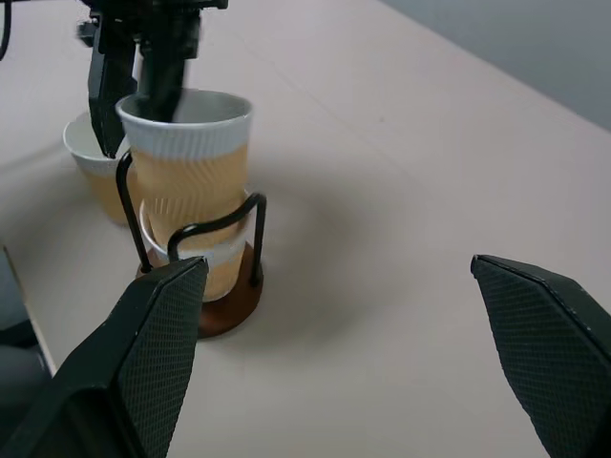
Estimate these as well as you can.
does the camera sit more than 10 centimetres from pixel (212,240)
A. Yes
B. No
A

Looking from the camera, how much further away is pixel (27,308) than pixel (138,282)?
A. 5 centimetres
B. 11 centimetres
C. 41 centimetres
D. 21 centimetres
D

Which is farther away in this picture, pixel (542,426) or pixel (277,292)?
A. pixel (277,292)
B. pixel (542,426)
A

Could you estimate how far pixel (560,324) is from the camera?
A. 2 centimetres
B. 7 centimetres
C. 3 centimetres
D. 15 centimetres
B

